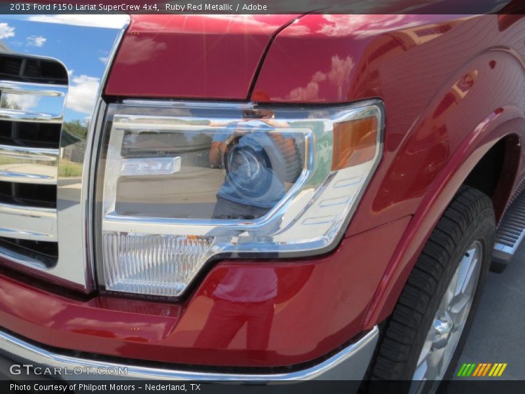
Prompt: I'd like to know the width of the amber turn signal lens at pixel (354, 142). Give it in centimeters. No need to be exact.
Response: 11cm

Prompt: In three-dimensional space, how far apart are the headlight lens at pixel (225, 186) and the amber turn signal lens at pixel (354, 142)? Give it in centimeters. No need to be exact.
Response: 23cm

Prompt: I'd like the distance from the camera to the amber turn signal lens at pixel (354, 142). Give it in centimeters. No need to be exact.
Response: 150cm

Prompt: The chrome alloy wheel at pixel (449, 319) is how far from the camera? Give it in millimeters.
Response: 2160mm

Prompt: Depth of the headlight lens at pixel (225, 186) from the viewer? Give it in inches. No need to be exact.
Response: 60in

